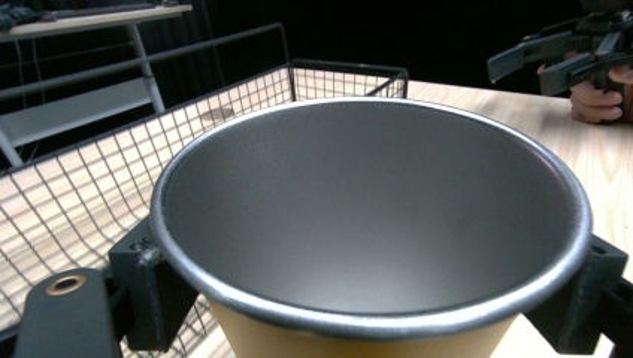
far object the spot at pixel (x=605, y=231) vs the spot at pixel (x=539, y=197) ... The spot at pixel (x=605, y=231).
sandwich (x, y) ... No sandwich in this image.
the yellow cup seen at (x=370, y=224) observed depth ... 112 mm.
